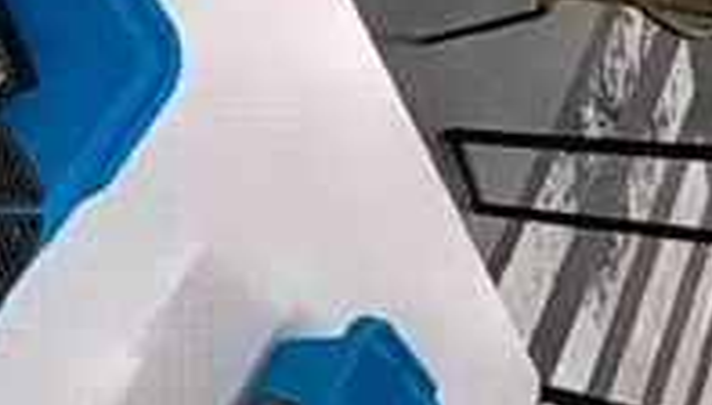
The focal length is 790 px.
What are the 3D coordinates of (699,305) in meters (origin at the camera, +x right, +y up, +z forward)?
(2.126, -0.646, 5.067)

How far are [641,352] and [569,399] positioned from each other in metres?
2.291

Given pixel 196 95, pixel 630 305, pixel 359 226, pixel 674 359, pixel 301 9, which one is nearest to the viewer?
pixel 196 95

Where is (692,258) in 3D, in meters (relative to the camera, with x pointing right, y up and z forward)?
(1.958, -0.331, 4.769)

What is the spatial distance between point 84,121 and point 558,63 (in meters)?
2.730

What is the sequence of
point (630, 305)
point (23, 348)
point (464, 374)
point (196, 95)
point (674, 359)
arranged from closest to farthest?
point (23, 348) < point (196, 95) < point (464, 374) < point (630, 305) < point (674, 359)

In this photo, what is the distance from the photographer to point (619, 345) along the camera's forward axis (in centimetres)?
384.2

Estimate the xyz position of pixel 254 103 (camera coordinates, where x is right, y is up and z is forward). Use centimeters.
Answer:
(-6.4, 6.2, 48.6)

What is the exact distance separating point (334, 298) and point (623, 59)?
3153 mm

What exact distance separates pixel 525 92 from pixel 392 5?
84.4 centimetres

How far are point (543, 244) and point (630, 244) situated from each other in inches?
41.33

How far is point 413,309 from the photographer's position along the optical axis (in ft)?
2.210

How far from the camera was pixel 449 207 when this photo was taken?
0.709 metres

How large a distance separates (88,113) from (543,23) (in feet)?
8.532

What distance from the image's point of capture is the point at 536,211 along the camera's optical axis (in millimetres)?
2319

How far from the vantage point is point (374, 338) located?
0.501m

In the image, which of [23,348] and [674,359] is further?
[674,359]

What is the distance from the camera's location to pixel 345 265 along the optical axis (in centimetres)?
58.4

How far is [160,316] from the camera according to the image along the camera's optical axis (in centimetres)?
43.9

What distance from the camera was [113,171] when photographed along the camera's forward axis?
30.7 cm

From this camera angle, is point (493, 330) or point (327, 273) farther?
point (493, 330)

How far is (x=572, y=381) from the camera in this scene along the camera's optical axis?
3373 millimetres

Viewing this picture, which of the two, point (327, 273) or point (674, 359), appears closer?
point (327, 273)
